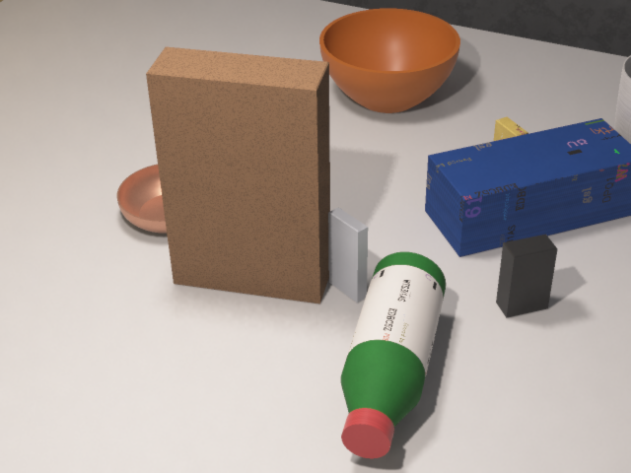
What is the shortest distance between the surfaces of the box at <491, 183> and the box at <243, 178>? about 3.9 inches
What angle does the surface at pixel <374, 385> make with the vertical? about 66 degrees
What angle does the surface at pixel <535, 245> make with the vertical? about 90 degrees
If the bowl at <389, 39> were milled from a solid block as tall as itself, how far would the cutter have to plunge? about 2.3 inches
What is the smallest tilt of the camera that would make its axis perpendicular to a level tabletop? about 52 degrees
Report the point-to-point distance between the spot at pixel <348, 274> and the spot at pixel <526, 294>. about 5.0 inches
